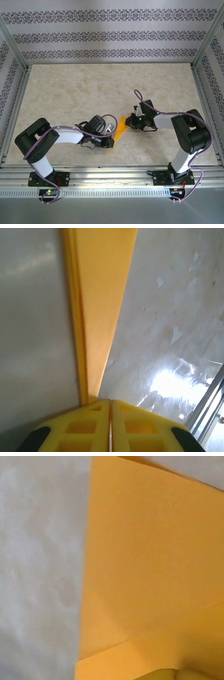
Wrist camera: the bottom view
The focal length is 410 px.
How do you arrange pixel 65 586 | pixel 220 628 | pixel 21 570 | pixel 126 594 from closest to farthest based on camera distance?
1. pixel 220 628
2. pixel 126 594
3. pixel 65 586
4. pixel 21 570

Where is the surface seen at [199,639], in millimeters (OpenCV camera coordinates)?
(18, 15, 85)

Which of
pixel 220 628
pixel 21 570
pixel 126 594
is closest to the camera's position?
pixel 220 628

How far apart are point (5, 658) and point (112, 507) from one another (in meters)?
0.112

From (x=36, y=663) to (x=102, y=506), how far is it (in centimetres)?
8.2

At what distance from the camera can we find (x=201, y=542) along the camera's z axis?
0.255ft

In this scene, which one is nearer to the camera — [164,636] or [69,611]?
[164,636]

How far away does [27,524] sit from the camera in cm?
13.5

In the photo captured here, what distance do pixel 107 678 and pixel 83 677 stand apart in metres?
0.013

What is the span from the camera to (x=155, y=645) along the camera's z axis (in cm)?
9.6

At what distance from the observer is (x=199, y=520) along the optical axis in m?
0.077

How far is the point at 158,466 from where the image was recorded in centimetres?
8.2

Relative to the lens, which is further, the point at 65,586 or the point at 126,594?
the point at 65,586

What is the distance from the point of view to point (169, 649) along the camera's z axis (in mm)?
92

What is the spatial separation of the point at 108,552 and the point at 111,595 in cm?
1.1

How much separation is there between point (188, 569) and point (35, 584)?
0.240 ft

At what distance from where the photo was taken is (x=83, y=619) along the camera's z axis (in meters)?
0.120

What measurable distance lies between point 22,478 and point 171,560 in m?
0.065

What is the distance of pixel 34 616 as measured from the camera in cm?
15.0

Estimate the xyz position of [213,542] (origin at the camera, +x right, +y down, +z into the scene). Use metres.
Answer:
(0.019, -0.005, 0.075)

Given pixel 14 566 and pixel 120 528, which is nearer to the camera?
pixel 120 528

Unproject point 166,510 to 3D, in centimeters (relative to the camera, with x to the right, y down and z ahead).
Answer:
(1.1, -1.2, 8.2)

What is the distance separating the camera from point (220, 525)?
7.3cm
